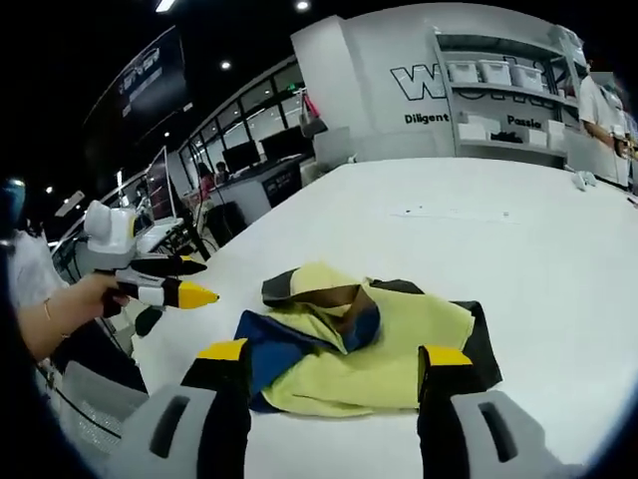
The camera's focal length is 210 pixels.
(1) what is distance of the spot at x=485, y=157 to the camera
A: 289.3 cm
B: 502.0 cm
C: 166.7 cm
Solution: C
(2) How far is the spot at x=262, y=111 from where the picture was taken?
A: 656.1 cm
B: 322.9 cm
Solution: B
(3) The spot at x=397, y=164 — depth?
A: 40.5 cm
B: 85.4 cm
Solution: B
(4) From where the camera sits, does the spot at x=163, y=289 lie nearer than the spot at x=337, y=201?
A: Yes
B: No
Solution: A
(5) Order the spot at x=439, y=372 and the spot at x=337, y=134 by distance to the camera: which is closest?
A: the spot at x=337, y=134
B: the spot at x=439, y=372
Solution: B
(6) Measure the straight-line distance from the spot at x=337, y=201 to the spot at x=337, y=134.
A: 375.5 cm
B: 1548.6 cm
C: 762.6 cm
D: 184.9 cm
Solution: D
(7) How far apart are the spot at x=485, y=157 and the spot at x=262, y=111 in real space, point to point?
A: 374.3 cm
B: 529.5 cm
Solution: A
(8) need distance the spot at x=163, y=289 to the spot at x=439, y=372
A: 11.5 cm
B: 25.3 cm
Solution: B
